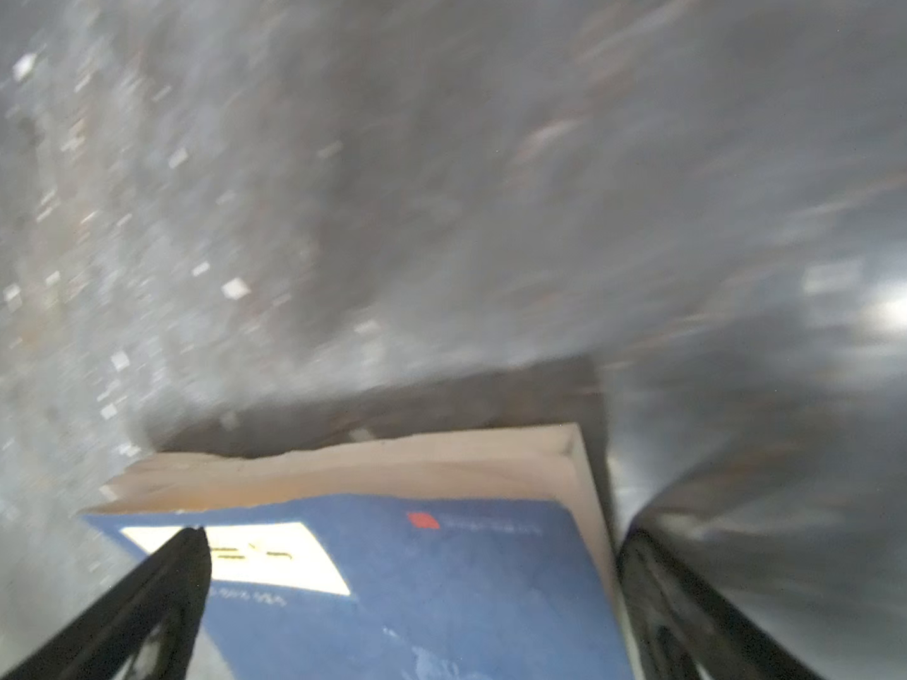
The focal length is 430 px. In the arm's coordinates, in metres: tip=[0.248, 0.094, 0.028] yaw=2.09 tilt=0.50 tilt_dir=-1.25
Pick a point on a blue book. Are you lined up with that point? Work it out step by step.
Blue book: at (363, 588)
Where the gripper would land: (416, 536)
Offset right in the image ≈ -0.016 m
Offset up in the image ≈ -0.029 m
Image right, in the arm's axes = (cos(yaw), sin(yaw)) = (cos(2.09), sin(2.09)) = (-0.496, 0.868)
Image up, in the arm's axes = (-sin(yaw), cos(yaw)) = (-0.868, -0.496)
Move = offset right × image right + offset up × image up = -0.016 × (-0.496, 0.868) + (-0.029) × (-0.868, -0.496) = (0.033, 0.000) m
Target = tip + move = (0.248, 0.094) + (0.033, 0.000) = (0.281, 0.094) m
Length of the move = √(0.033² + 0.000²) = 0.033 m
Lined up (within 0.02 m)? 0.033 ≥ 0.02, so no
